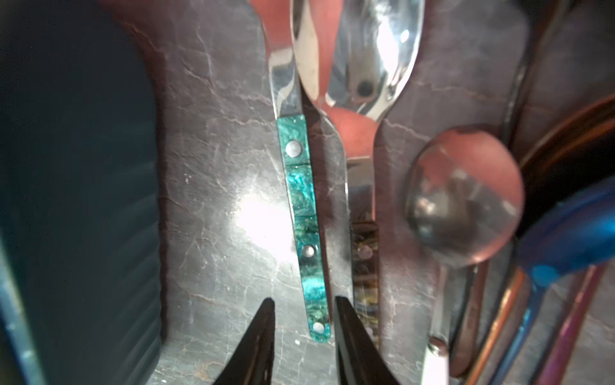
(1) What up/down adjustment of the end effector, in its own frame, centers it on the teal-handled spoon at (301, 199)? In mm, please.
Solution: 41mm up
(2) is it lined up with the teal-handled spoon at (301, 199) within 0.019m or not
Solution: no
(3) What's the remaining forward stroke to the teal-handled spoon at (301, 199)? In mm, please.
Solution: approximately 21mm
